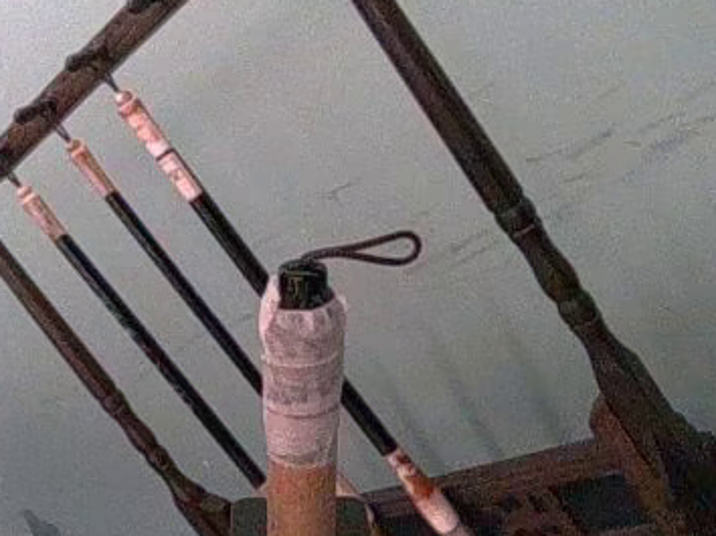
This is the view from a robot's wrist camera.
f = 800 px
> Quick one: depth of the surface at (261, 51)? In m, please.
0.415m
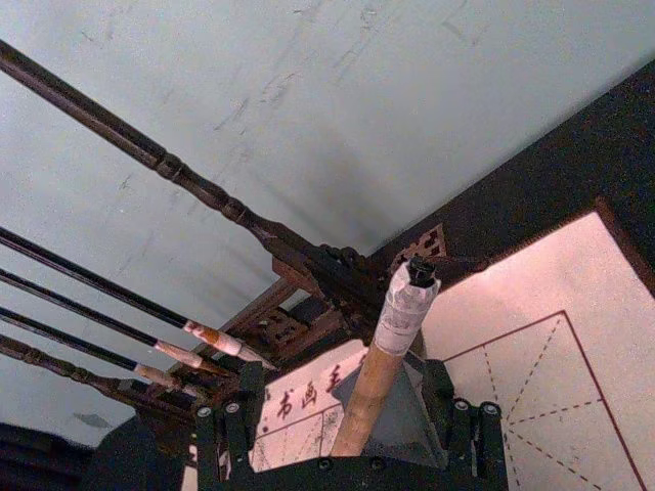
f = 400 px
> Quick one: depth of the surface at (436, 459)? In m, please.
0.172m
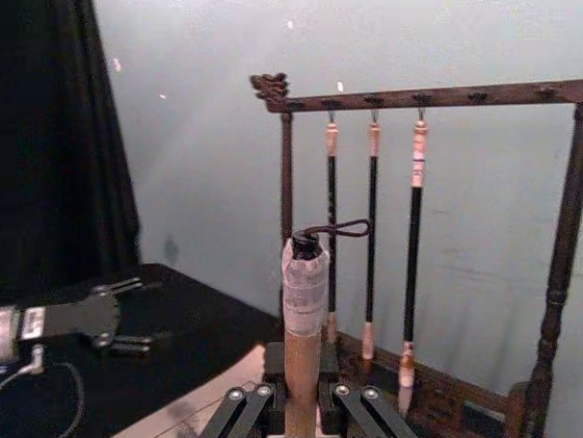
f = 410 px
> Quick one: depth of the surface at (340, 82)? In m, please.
0.506m
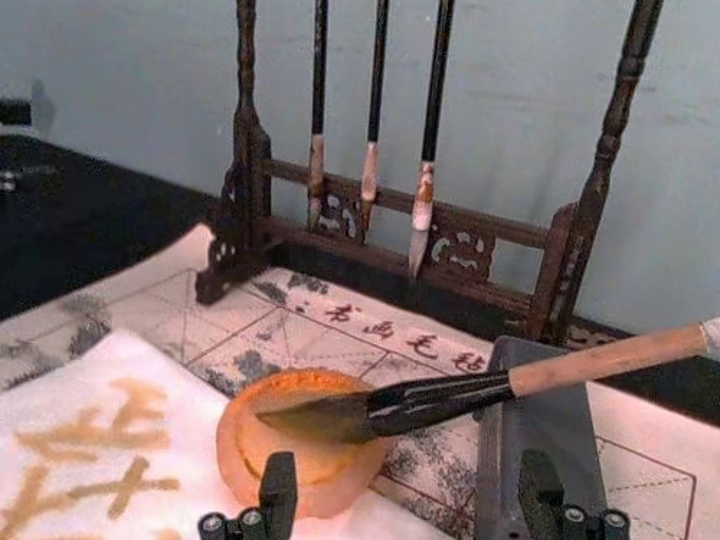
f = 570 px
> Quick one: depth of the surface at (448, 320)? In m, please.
0.440m
